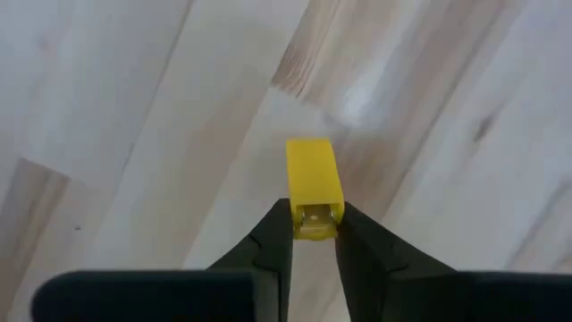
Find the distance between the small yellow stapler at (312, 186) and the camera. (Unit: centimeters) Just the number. 9.9
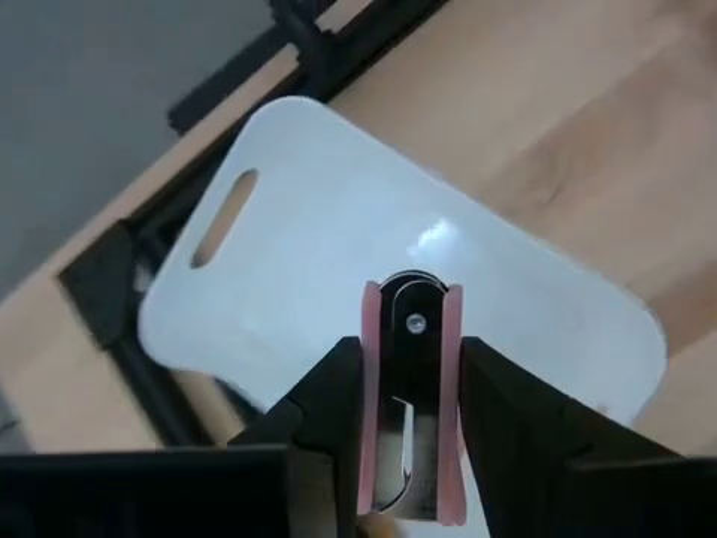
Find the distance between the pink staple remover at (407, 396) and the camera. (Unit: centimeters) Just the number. 10.1
